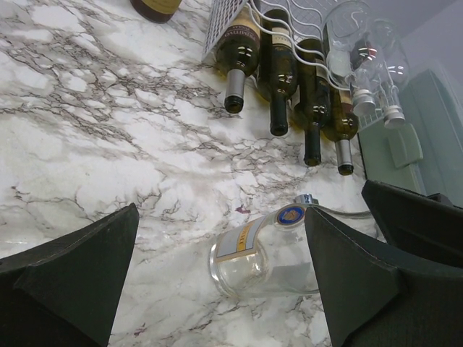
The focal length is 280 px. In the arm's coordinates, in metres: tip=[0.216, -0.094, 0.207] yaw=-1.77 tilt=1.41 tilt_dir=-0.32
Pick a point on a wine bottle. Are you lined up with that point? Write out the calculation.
Wine bottle: pixel (239, 45)
Going straight down, the gripper lands at: (119, 270)
Offset right in the image ≈ 0.102 m
Offset up in the image ≈ 0.347 m
Image right, in the arm's axes = (cos(yaw), sin(yaw)) = (cos(-1.77), sin(-1.77)) = (-0.198, -0.980)
Image up, in the arm's axes = (-sin(yaw), cos(yaw)) = (0.980, -0.198)
Move = offset right · image right + offset up · image up = 0.102 · (-0.198, -0.980) + 0.347 · (0.980, -0.198) = (0.320, -0.169) m
Goal = tip + move = (0.216, -0.094) + (0.320, -0.169) = (0.536, -0.263) m
Length of the move = √(0.320² + (-0.169)²) = 0.362 m
Lined up (within 0.02 m)? 0.362 ≥ 0.02, so no
